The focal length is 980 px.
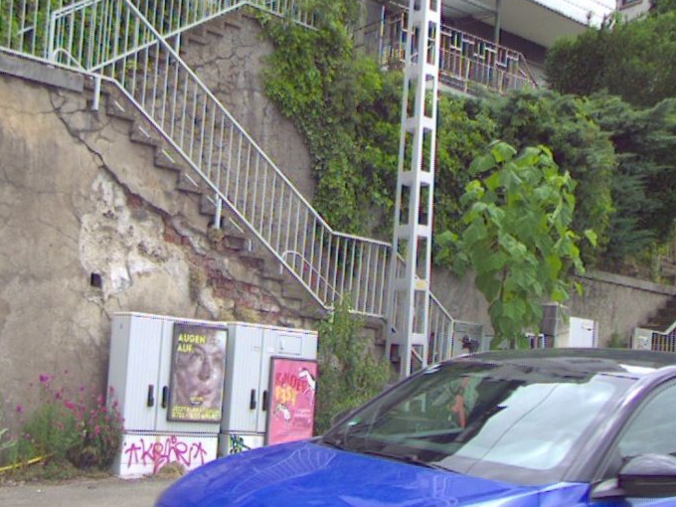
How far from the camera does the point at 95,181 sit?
9195 millimetres

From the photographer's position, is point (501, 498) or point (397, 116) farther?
point (397, 116)

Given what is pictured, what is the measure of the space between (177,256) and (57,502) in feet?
10.9

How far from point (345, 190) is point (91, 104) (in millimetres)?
4871

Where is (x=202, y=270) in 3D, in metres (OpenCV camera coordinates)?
(-1.41, 0.16, 10.03)

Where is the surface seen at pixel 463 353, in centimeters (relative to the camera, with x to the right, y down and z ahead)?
(137, 109, 1140)

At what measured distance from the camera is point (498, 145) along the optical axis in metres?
12.8

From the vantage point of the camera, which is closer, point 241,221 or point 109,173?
point 109,173

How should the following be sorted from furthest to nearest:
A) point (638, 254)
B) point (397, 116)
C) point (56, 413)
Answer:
point (638, 254)
point (397, 116)
point (56, 413)

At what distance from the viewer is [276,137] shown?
1306cm

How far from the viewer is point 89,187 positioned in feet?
29.8

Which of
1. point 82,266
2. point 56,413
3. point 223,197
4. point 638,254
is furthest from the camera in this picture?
point 638,254

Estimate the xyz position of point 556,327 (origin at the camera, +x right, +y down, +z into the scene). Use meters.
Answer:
(2.93, 1.00, 14.20)

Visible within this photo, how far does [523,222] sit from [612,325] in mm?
6406

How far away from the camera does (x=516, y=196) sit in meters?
12.9

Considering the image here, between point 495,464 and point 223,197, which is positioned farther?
point 223,197

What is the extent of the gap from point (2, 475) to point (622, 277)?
13.2 metres

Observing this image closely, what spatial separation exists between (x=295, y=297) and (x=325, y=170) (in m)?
2.91

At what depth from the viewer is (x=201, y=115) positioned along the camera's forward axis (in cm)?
1216

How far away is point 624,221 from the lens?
1800 cm

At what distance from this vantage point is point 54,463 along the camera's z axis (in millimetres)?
8184

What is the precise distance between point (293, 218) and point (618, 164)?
20.1 ft

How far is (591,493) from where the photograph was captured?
3786 mm
